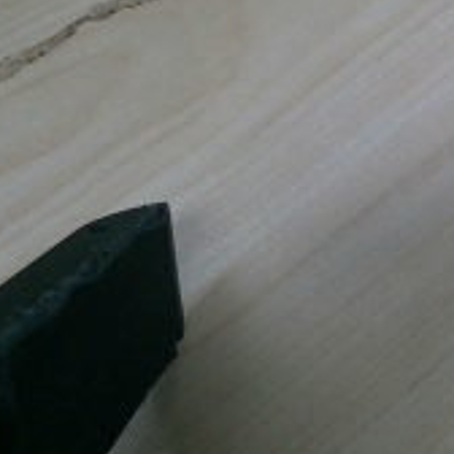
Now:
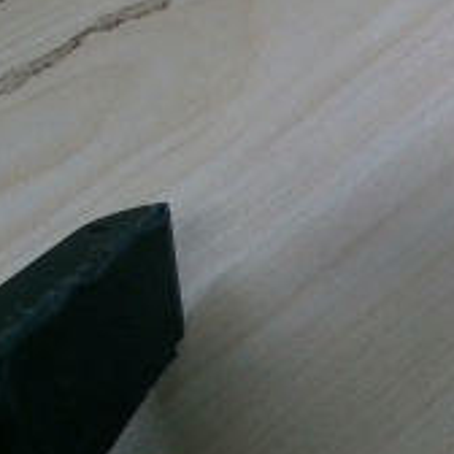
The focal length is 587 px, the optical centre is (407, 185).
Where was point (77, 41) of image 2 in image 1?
[70, 31]
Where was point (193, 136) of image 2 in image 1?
[185, 123]
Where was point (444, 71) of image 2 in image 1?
[434, 60]
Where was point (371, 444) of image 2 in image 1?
[358, 423]
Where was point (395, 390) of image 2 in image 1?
[383, 370]
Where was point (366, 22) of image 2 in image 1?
[356, 12]
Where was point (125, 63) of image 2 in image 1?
[118, 52]
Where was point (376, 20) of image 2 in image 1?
[367, 9]
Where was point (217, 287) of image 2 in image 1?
[208, 270]
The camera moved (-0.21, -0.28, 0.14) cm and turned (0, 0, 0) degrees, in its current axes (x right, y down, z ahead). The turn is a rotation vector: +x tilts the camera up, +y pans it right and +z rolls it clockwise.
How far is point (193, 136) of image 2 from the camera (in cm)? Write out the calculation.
In image 1: (185, 123)
Lens distortion: small
Corrected for the turn = (185, 123) rotated by (0, 0, 0) degrees = (185, 123)
Disparity in y = 123 - 136 = -13 px
Pixels from centre = 123 - 185 = -62 px
Depth = (focal length * move down - pixels from centre * move ahead) / disparity = (587 * (-0.28) - (-62) * 0.14) / (-13) = (-164.36 - (-8.68)) / (-13) = -155.68 / (-13) = 12.0 cm
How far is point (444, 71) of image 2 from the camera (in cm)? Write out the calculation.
In image 1: (434, 60)
Lens distortion: small
Corrected for the turn = (434, 60) rotated by (0, 0, 0) degrees = (434, 60)
Disparity in y = 60 - 71 = -11 px
Pixels from centre = 60 - 185 = -125 px
Depth = (focal length * move down - pixels from centre * move ahead) / disparity = (587 * (-0.28) - (-125) * 0.14) / (-11) = (-164.36 - (-17.5)) / (-11) = -146.86 / (-11) = 13.4 cm
